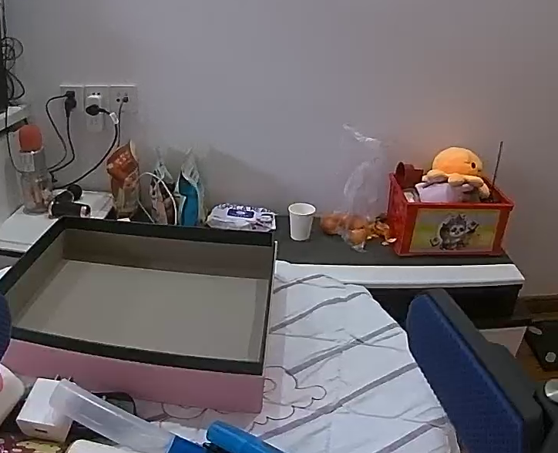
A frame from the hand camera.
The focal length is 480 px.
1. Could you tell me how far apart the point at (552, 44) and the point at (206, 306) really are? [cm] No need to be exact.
128 cm.
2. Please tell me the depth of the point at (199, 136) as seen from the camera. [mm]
1333 mm.
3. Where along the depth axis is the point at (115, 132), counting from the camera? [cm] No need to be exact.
133 cm.
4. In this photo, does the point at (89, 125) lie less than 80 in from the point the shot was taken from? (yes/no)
Yes.
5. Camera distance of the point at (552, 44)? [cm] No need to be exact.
119 cm.
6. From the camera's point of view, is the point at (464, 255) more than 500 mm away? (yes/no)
Yes.
